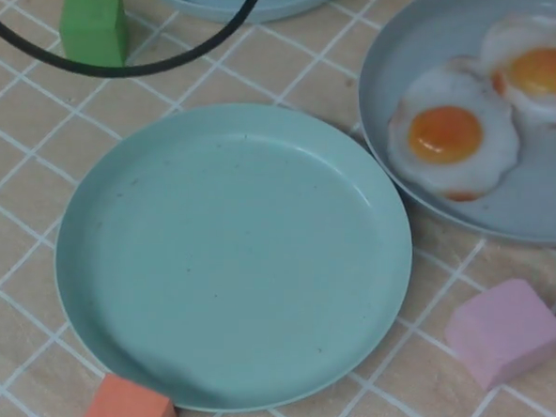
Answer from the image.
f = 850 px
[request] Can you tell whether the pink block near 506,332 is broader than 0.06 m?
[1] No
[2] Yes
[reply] 1
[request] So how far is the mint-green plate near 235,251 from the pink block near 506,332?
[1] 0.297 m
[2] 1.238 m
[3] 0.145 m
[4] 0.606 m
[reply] 3
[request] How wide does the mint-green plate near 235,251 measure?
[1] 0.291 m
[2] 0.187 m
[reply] 2
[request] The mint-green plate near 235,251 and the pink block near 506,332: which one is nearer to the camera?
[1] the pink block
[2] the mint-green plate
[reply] 1
